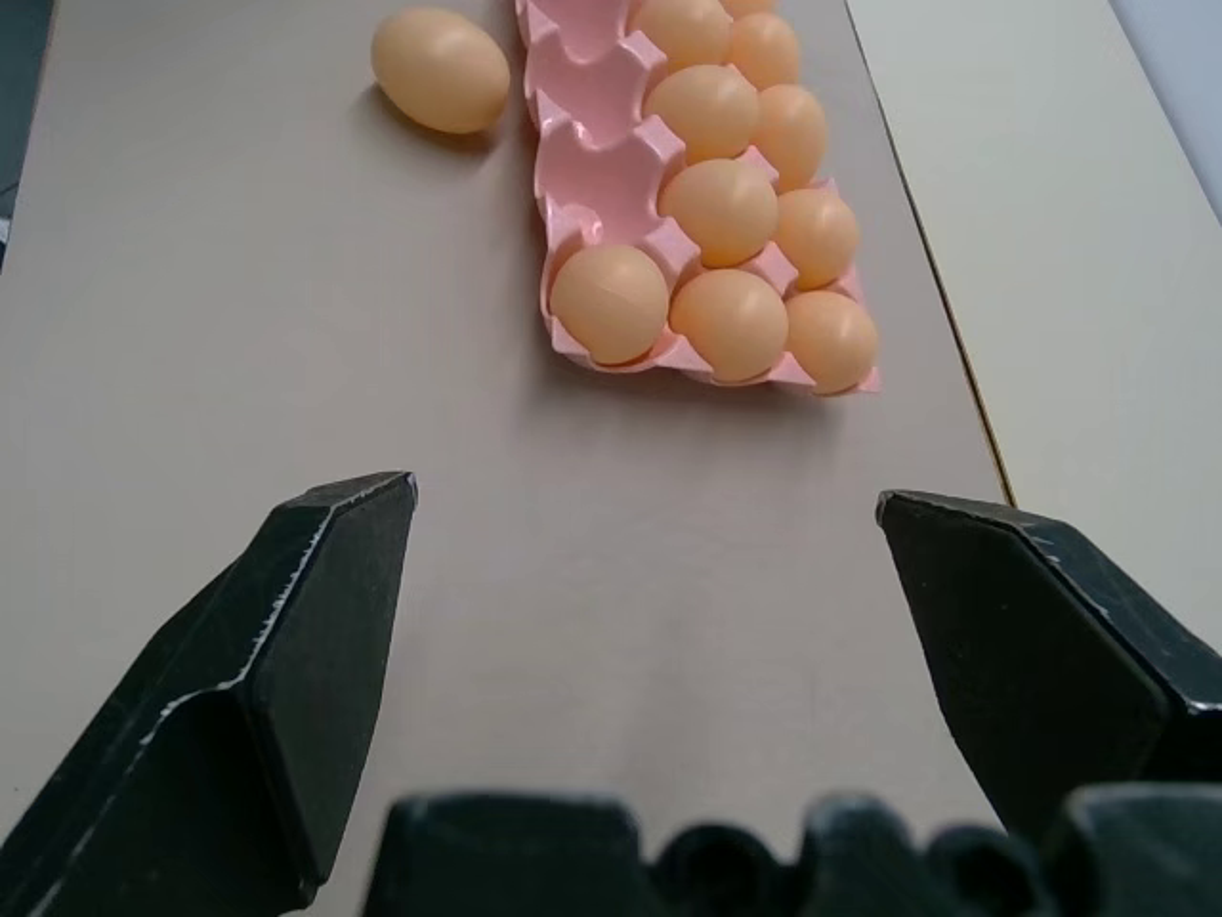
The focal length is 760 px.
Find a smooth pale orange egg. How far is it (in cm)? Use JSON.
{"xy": [732, 316], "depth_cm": 24.9}
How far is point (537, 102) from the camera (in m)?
0.26
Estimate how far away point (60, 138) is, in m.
0.21
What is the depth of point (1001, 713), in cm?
7.6
